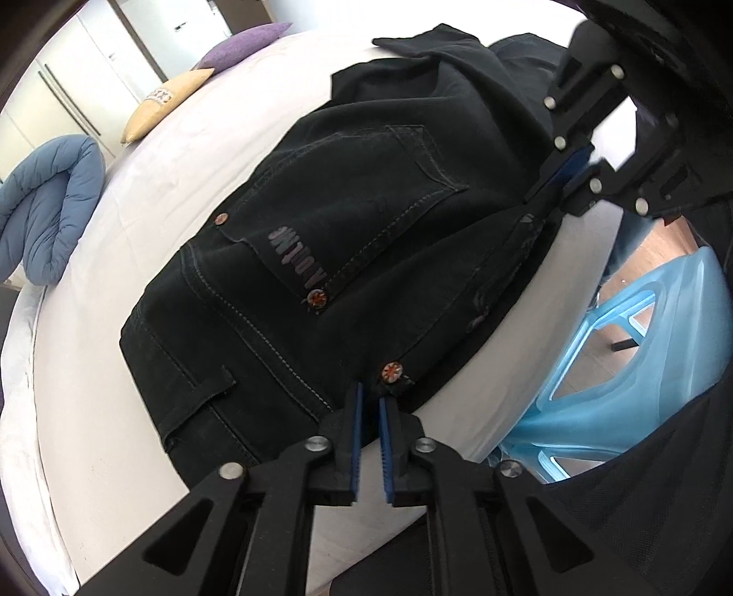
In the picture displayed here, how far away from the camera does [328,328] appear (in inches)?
4.73

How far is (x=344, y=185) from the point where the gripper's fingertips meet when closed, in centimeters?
10.4

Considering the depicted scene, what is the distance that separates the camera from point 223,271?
0.125 metres

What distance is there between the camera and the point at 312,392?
117mm

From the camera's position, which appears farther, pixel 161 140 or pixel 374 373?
pixel 161 140

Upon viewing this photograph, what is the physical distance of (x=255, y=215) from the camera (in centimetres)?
13.9

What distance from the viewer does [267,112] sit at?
0.925 ft

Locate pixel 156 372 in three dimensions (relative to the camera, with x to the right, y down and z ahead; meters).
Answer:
(-0.122, 0.032, 0.130)

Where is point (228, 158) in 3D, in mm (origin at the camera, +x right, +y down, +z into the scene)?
(-156, -182, 256)

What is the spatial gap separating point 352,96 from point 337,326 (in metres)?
0.183

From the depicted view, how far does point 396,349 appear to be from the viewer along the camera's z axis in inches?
4.47

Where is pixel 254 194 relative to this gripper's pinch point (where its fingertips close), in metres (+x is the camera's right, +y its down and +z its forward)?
(-0.064, -0.107, 0.013)

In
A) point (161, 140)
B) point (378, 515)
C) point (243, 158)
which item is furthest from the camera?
point (161, 140)

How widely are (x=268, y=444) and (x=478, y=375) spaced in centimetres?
9.9

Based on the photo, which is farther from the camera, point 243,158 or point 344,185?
point 243,158

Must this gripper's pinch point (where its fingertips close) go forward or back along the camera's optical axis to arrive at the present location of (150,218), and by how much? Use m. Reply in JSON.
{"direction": "forward", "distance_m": 0.129}

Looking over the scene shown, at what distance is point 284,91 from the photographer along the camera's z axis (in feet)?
0.992

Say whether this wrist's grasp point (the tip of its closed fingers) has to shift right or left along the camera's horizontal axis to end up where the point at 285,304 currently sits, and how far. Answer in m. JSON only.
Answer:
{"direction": "left", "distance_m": 0.036}

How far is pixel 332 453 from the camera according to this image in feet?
0.216

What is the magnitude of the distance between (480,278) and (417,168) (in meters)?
0.067

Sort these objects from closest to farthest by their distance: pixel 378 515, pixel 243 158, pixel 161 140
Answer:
pixel 378 515, pixel 243 158, pixel 161 140

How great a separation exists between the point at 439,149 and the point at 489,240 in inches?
2.44

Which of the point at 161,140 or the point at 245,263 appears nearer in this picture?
the point at 245,263

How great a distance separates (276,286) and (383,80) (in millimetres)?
191

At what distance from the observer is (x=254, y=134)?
0.263 meters

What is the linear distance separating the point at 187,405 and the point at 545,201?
219mm

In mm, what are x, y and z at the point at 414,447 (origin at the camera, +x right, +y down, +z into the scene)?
(13, 33, 66)
